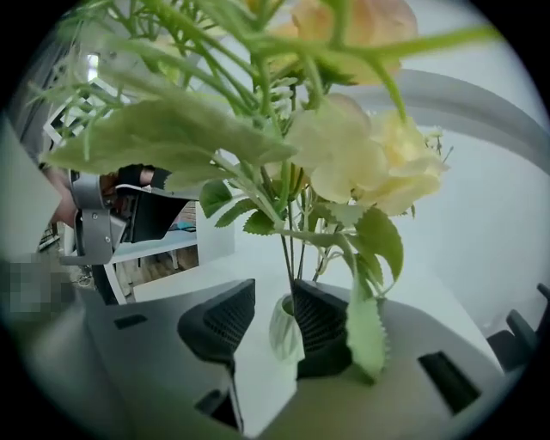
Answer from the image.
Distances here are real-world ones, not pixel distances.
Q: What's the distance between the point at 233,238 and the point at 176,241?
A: Approximately 53.7cm
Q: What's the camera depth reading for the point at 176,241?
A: Approximately 77.1cm
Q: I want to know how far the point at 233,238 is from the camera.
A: Approximately 57.8cm
